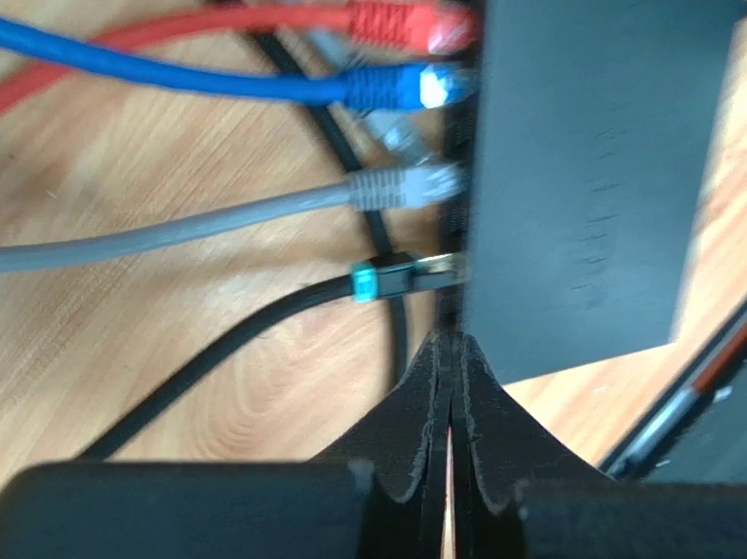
Q1. gripper aperture needed for the red plug, in cm?
A1. 1.3

Q2. So how long's the red plug, in cm?
A2. 3.4

Q3. Say the depth of the red plug. (in cm)
A3. 17.0

